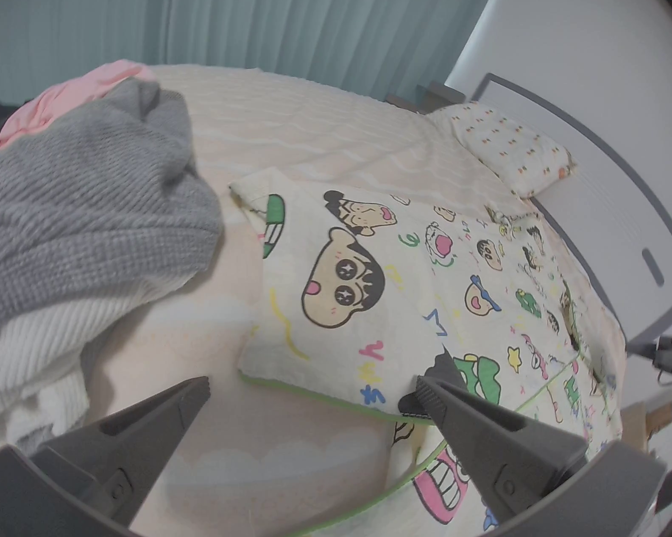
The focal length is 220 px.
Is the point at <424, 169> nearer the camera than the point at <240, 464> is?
Nope
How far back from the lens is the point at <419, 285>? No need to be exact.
About 6 inches
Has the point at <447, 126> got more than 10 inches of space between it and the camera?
Yep
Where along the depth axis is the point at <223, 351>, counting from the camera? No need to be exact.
About 4 inches
